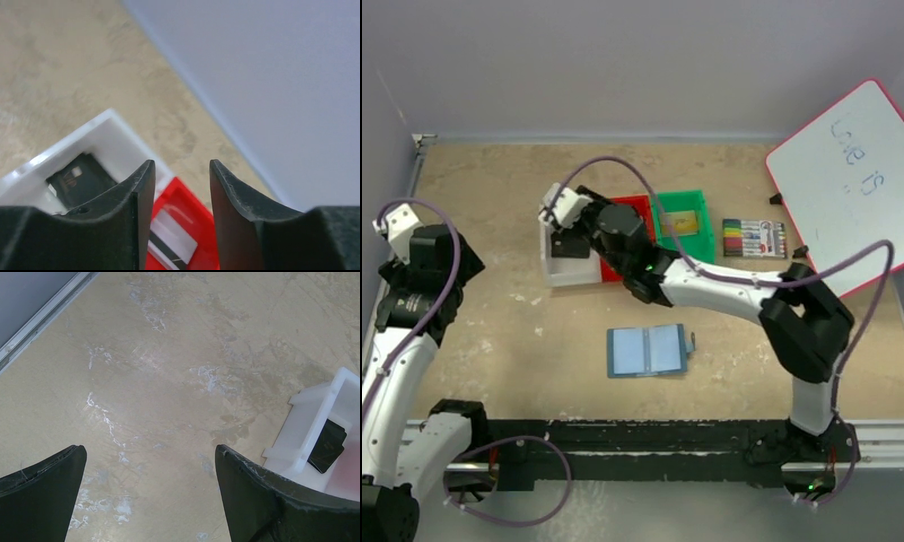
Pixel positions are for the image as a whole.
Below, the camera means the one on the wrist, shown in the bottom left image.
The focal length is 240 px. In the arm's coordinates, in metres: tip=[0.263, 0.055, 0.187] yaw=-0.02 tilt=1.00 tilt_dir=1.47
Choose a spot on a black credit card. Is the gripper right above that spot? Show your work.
Black credit card: pixel (327, 445)
Spot straight below the gripper: (136, 450)
Offset right in the picture ≈ 0.276 m
Offset up in the picture ≈ 0.008 m
Picture right, in the arm's axes = (cos(yaw), sin(yaw)) = (cos(-0.02), sin(-0.02)) = (1.000, -0.020)
Picture up, in the arm's axes = (-sin(yaw), cos(yaw)) = (0.020, 1.000)
Move = offset right · picture right + offset up · picture up = 0.276 · (1.000, -0.020) + 0.008 · (0.020, 1.000) = (0.276, 0.002) m
Goal = tip + move = (0.263, 0.055) + (0.276, 0.002) = (0.539, 0.057) m
Length of the move = √(0.276² + 0.002²) = 0.276 m
Lined up (within 0.02 m)? 0.276 ≥ 0.02, so no
